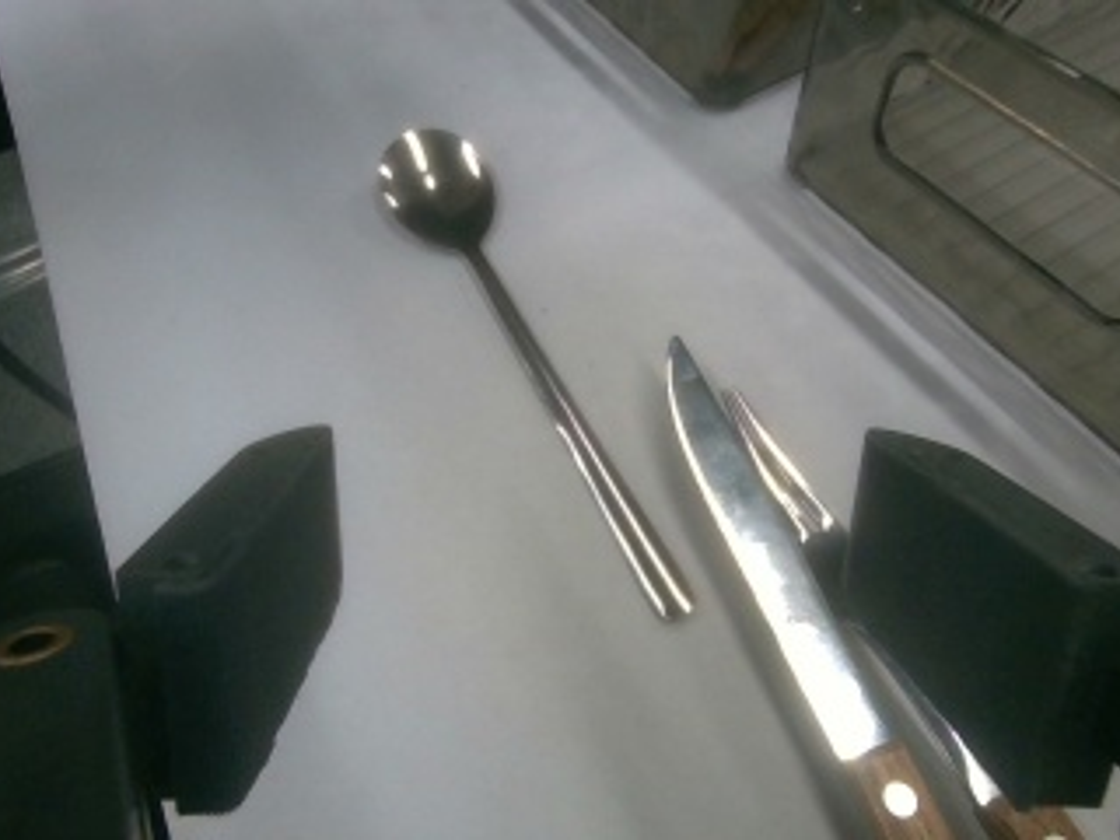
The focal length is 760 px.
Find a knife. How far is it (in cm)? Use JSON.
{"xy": [757, 533], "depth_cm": 17.7}
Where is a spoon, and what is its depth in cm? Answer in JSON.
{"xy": [435, 176], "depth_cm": 25.4}
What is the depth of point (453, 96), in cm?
29.2
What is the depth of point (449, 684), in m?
0.179
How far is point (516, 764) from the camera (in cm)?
16.9
